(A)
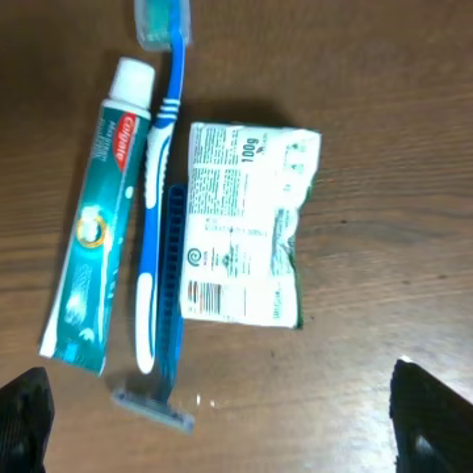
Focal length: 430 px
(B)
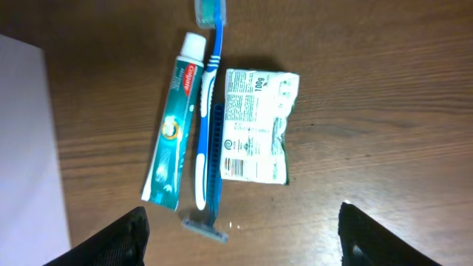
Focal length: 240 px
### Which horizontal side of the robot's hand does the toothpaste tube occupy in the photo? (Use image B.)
left

